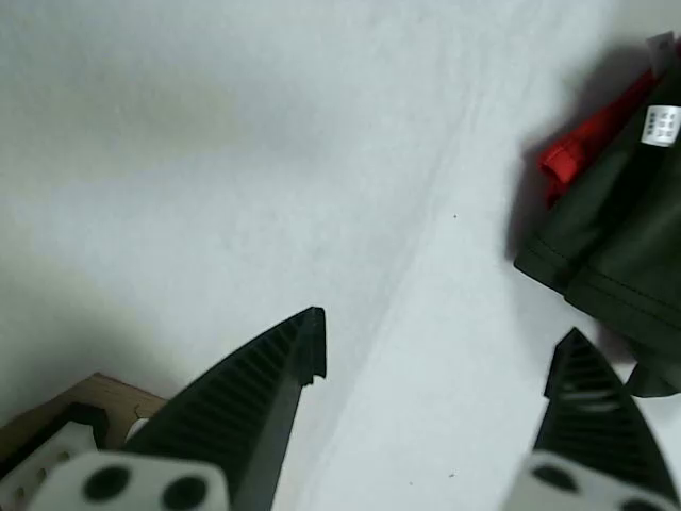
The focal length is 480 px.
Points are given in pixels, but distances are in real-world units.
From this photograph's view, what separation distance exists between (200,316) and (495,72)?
0.163 m

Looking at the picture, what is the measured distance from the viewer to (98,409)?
0.658 feet

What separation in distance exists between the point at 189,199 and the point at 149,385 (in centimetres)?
8.1

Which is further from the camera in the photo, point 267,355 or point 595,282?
point 595,282

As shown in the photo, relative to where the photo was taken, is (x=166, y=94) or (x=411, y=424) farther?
(x=411, y=424)

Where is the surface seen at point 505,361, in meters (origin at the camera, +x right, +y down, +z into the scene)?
(0.083, 0.054, 0.234)

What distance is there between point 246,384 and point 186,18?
149 mm

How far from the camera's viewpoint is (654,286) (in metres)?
0.194

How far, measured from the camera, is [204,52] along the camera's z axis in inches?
7.41

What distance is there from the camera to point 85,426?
19.4cm

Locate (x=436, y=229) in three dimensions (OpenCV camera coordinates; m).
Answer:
(0.046, -0.009, 0.216)

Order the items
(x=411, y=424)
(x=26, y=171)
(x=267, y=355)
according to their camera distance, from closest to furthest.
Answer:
(x=267, y=355)
(x=26, y=171)
(x=411, y=424)

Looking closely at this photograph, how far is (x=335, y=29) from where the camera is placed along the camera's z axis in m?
0.195

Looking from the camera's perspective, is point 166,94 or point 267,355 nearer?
point 267,355

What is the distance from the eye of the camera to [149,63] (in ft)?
0.608

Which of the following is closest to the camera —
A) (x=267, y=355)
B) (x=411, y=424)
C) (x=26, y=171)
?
(x=267, y=355)

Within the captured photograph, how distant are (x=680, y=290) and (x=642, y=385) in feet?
0.172

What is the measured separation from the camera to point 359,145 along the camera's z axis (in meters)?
0.204

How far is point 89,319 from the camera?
0.197 m

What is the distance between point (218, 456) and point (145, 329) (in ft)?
0.435

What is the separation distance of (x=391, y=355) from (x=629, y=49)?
0.175 m

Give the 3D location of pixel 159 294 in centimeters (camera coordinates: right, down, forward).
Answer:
(-7.2, 1.8, 20.0)

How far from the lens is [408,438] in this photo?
23.1cm
